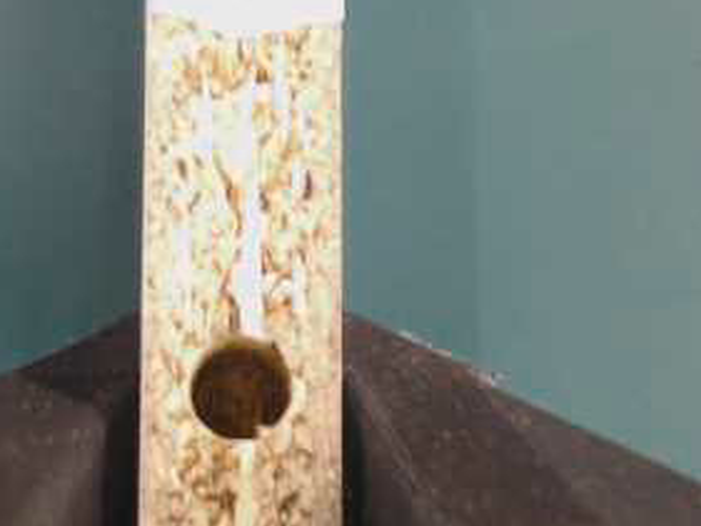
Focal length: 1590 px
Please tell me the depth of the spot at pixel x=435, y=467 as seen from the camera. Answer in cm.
about 11.4 cm
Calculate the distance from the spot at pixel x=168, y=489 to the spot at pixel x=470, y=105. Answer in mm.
about 61 mm
